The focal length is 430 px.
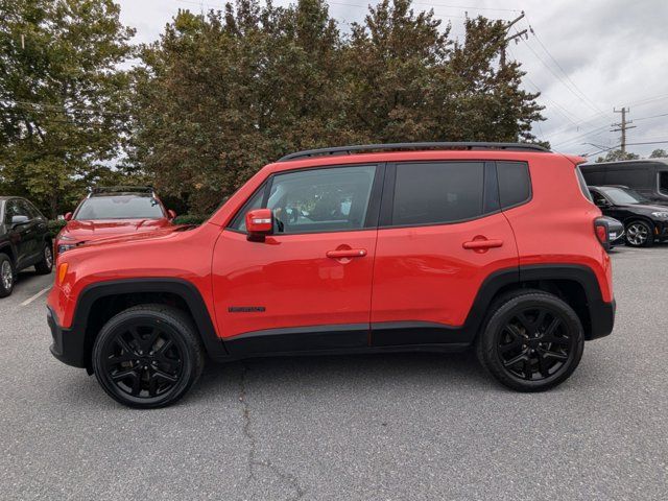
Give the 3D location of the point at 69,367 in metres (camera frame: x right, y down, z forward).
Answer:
(-2.36, 1.05, 3.79)

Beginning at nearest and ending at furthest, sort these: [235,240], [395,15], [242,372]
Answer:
[235,240], [242,372], [395,15]

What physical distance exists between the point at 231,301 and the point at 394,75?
12530mm

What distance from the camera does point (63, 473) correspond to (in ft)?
7.56

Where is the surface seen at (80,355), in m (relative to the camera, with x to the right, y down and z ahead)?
(-1.77, 0.73, 2.97)

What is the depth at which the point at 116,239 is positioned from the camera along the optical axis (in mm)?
3207

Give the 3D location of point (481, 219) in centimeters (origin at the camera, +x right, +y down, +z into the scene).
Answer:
(104, -22, 300)

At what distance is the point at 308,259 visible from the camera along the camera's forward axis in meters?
2.86

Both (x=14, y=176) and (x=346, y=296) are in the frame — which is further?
(x=14, y=176)

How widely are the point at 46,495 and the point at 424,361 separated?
2.72 m

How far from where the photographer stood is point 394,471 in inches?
88.7

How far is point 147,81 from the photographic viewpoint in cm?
1539

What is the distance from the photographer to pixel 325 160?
10.2ft

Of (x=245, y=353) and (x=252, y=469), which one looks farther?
(x=245, y=353)

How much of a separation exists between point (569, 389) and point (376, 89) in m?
14.0

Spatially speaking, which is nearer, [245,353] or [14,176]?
[245,353]

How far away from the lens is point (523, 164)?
3.13m

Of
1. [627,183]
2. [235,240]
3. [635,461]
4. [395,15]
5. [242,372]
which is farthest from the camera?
[395,15]

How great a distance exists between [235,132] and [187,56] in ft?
8.89

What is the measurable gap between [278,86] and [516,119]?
10.8m

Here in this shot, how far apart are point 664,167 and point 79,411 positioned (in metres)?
16.3

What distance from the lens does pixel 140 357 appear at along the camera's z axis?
116 inches

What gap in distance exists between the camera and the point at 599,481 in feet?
6.97
